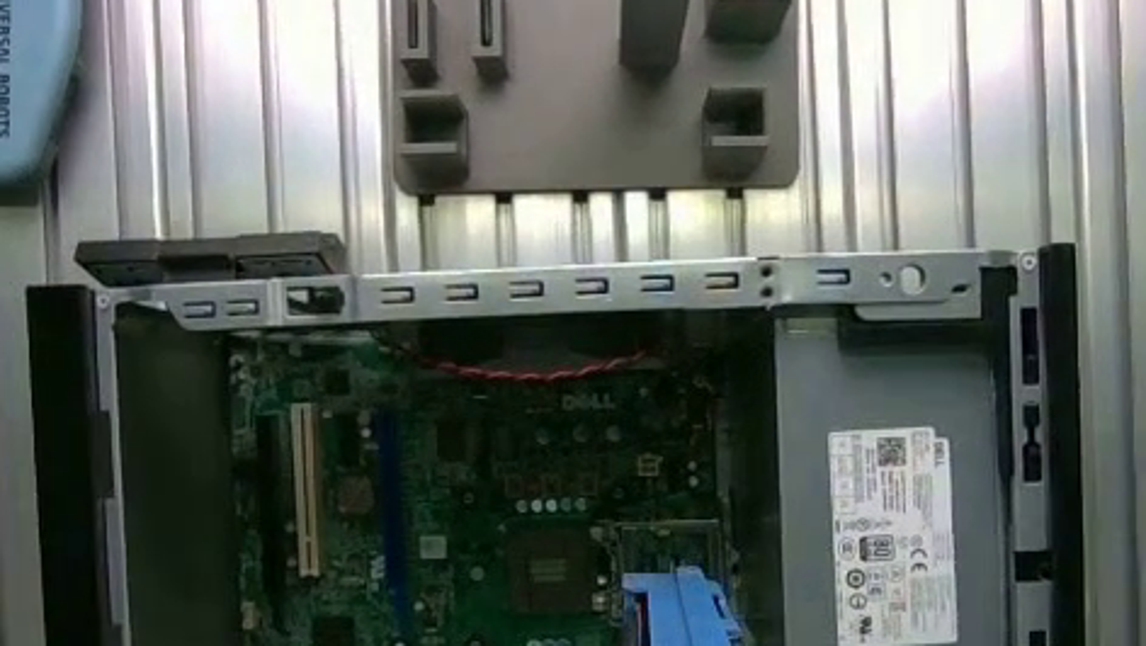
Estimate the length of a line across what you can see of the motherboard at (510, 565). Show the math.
Actual span ≈ 24.4 cm
Endpoints: (241, 576), (726, 557)
Apparent span = √((726 - 241)² + (576 - 557)²) = 485 px
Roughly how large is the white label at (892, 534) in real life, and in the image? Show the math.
Actual span ≈ 7.6 cm
Endpoints: (888, 431), (898, 645)
Apparent span = √((898 - 888)² + (645 - 431)²) = 214 px
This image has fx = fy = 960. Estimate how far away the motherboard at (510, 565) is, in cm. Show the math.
Depth = focal length · actual span / apparent span = 960 · 24.4 / 485 = 48.3 cm
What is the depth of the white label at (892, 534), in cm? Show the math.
Depth = focal length · actual span / apparent span = 960 · 7.6 / 214 = 34.1 cm
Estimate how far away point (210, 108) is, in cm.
49.4
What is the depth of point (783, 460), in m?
0.340
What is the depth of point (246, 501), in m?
0.483
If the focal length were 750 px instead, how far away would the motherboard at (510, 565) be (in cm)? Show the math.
Depth = focal length · actual span / apparent span = 750 · 24.4 / 485 = 37.7 cm
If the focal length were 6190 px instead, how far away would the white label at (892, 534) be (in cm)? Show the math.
Depth = focal length · actual span / apparent span = 6190 · 7.6 / 214 = 219.8 cm
